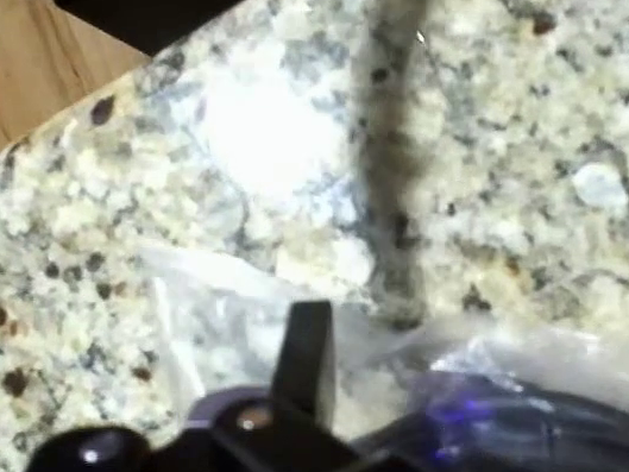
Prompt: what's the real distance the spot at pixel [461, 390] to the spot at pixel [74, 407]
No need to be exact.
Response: 0.10 meters

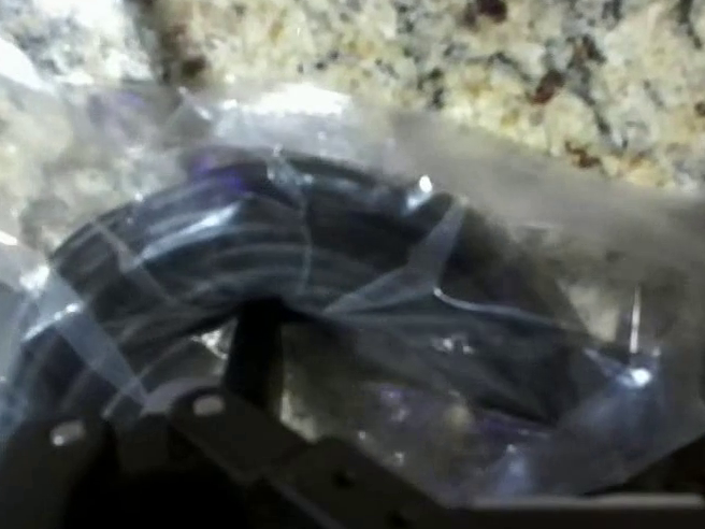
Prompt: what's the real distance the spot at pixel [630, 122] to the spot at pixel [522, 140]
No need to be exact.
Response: 0.02 meters

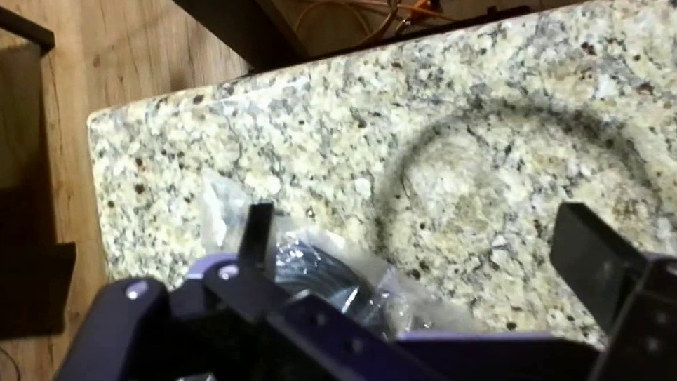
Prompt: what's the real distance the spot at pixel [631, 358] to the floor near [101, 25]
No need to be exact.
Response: 1.45 meters

